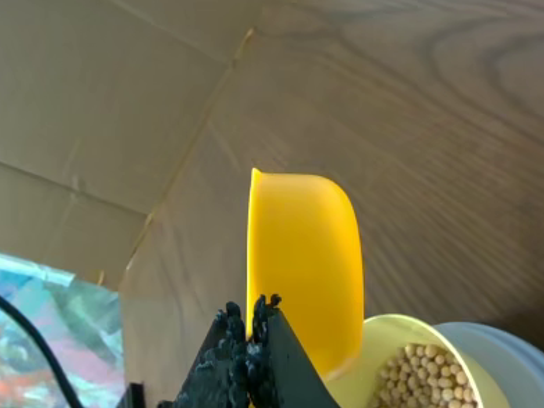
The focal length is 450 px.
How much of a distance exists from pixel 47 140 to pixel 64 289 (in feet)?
1.208

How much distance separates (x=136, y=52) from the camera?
0.859 m

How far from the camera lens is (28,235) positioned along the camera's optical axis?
3.128 ft

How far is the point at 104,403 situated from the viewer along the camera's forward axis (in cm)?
122.1

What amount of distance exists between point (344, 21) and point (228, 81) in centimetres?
36.3

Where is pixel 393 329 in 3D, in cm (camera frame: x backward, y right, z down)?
(-28.3, 7.3, 7.6)

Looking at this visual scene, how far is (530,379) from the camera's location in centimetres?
24.8

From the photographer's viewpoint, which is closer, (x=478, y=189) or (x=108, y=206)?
(x=478, y=189)

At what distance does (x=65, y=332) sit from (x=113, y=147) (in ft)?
1.632

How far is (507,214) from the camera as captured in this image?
0.331 metres

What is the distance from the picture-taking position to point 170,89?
91.2 cm

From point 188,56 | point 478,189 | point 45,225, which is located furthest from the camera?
point 45,225

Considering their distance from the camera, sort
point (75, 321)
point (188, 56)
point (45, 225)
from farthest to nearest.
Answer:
point (75, 321), point (45, 225), point (188, 56)

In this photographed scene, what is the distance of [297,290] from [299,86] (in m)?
0.582

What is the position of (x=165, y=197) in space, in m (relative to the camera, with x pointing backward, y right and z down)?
(-0.997, -0.239, -0.014)

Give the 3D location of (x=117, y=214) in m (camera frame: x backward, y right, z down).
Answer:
(-0.995, -0.350, 0.023)

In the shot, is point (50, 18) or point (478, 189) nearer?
point (478, 189)

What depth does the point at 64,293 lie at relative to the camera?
1.042 m

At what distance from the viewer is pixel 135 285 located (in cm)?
95.9

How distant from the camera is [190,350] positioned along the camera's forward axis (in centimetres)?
64.8

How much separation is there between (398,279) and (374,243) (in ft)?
0.158

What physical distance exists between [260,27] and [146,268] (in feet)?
1.796

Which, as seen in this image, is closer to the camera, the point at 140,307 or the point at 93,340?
the point at 140,307
